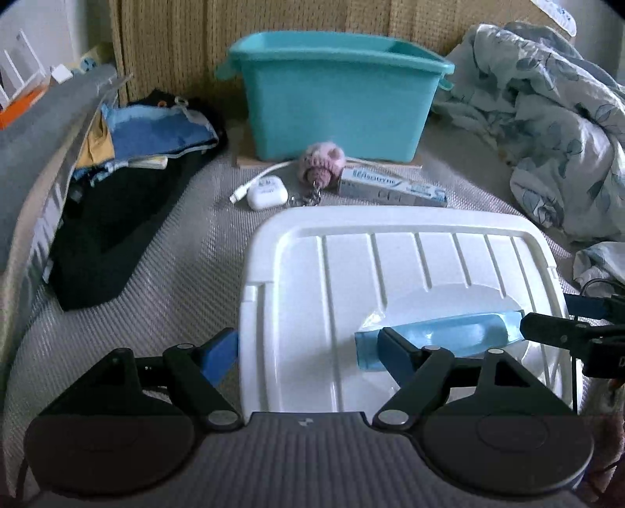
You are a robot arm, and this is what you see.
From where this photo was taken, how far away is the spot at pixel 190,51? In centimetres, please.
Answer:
39.5 cm
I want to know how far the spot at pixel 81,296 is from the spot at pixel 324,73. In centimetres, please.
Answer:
32.2 cm
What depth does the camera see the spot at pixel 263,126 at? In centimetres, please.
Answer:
32.1 cm
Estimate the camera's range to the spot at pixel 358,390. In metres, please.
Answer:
0.144 m
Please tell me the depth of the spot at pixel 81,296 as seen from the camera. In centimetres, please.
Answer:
19.5 cm
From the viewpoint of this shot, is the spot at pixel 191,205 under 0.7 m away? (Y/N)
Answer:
Y
